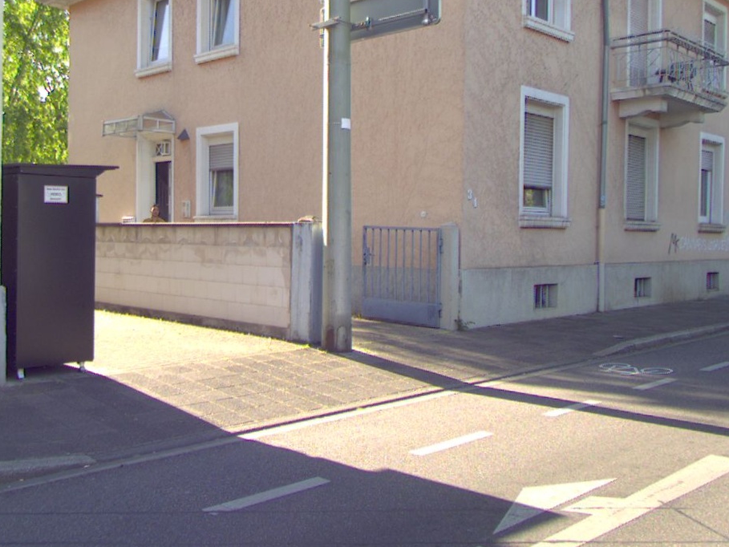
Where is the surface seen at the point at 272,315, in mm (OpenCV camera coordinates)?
(-1217, 533, 10419)

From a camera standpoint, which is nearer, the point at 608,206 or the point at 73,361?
the point at 73,361

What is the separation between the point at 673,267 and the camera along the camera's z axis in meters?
19.0

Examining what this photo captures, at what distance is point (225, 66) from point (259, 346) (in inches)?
325

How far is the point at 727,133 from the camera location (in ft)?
71.0

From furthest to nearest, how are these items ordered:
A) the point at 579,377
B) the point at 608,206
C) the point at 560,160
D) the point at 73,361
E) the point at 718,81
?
the point at 718,81, the point at 608,206, the point at 560,160, the point at 579,377, the point at 73,361

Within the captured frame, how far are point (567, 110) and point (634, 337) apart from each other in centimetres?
456

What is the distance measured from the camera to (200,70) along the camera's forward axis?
16.3 metres

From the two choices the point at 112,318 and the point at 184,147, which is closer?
the point at 112,318

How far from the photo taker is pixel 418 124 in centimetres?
1310

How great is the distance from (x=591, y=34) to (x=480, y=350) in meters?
7.57

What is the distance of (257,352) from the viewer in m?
9.01

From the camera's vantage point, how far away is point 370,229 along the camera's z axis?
13753 millimetres

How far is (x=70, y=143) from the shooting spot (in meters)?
19.7

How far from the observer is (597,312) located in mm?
15375

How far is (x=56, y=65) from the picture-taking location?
28114 millimetres

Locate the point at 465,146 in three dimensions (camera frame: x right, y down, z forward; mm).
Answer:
(1471, -1871, 12620)

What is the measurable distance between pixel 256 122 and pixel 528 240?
540cm

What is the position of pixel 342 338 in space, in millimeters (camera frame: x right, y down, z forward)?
(-285, 757, 9754)

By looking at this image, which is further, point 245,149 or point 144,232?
point 245,149

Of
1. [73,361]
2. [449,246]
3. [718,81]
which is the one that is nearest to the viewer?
[73,361]

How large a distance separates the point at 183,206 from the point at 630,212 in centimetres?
909

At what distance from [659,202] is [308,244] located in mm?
11029
